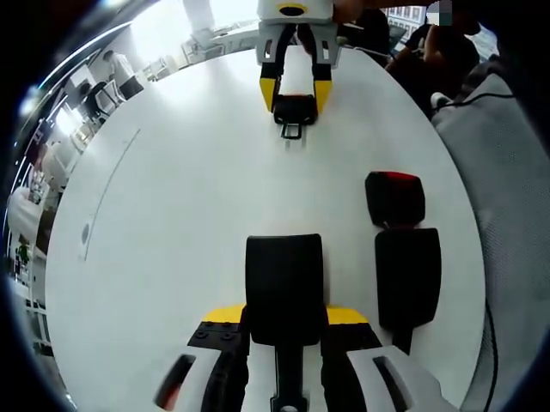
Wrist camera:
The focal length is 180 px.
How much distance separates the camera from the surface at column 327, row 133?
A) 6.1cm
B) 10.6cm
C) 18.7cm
C
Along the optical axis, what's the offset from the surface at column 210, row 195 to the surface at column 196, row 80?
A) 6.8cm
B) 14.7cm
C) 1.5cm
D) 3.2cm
B
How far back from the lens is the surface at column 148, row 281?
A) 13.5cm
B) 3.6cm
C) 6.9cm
A
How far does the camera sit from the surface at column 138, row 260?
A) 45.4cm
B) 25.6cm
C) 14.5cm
C
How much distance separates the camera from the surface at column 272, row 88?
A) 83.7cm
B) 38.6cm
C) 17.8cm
C
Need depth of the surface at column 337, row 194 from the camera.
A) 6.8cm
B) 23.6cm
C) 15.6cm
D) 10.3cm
C
